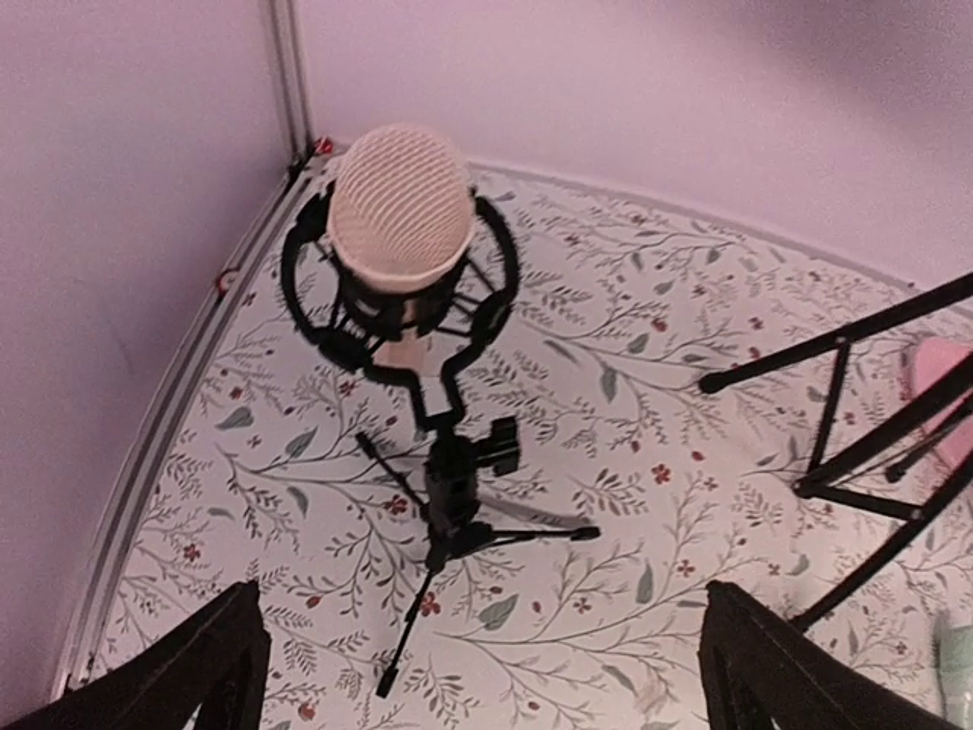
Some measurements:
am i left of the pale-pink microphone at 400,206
no
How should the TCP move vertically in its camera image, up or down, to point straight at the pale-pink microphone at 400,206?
up
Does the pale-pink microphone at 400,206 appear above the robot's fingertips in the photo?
yes
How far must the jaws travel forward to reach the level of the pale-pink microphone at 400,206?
0.090 m
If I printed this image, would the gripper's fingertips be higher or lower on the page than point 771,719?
higher
